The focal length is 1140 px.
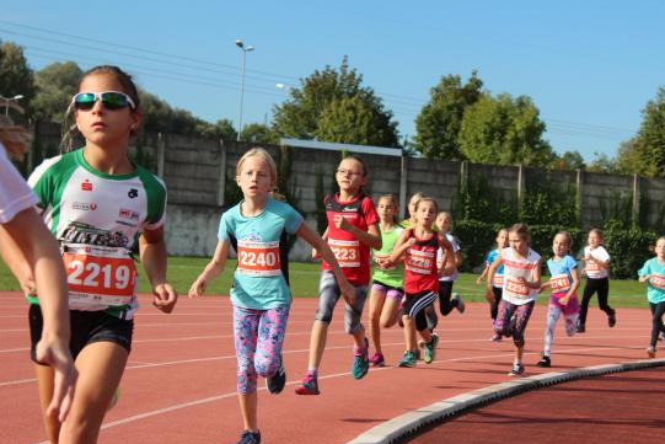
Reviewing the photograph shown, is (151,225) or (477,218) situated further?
(477,218)

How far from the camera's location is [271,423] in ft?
27.1

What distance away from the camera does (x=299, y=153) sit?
148 ft

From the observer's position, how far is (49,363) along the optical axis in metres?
2.73

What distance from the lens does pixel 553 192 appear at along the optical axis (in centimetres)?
4911

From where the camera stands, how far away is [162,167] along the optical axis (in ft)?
140

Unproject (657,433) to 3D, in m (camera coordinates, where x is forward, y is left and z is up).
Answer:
(8.80, -2.52, -1.64)

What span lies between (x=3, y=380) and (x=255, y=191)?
3718 millimetres

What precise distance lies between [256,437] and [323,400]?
2.67m

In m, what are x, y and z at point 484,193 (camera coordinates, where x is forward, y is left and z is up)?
(48.28, -6.48, 1.20)

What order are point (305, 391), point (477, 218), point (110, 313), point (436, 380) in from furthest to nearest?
point (477, 218) > point (436, 380) > point (305, 391) > point (110, 313)

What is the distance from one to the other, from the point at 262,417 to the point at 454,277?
9.14m

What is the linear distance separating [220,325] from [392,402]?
7.34 meters

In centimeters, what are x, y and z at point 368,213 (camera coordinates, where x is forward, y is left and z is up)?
(1000, -31, 8)

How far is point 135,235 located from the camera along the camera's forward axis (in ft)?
16.8

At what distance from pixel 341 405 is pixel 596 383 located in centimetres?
392

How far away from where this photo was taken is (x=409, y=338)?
12.1 m

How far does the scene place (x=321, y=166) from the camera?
45.5 m

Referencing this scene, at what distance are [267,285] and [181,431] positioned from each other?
1219 millimetres

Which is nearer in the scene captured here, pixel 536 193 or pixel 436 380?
pixel 436 380

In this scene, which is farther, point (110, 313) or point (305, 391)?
point (305, 391)

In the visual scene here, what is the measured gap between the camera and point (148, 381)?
10237 mm

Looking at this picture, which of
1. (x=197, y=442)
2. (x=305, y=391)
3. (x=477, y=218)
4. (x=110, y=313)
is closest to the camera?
(x=110, y=313)
